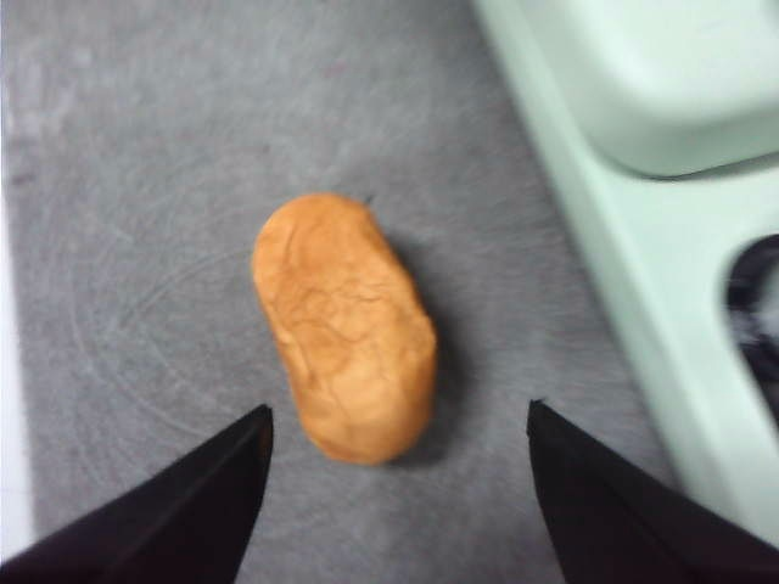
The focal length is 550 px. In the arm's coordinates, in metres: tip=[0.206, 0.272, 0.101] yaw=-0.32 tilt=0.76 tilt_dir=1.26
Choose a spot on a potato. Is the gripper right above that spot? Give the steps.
Potato: pixel (343, 326)
Going straight down, the gripper lands at: (402, 444)
Offset right in the image ≈ -0.017 m
Offset up in the image ≈ 0.033 m
Image right, in the arm's axes = (cos(yaw), sin(yaw)) = (cos(-0.32), sin(-0.32)) = (0.949, -0.315)
Image up, in the arm's axes = (-sin(yaw), cos(yaw)) = (0.315, 0.949)
Move = offset right × image right + offset up × image up = -0.017 × (0.949, -0.315) + 0.033 × (0.315, 0.949) = (-0.006, 0.037) m
New position = tip + move = (0.206, 0.272) + (-0.006, 0.037) = (0.200, 0.309) m
Distance to move = √((-0.006)² + 0.037²) = 0.037 m
Lined up (within 0.02 m)? 0.037 ≥ 0.02, so no
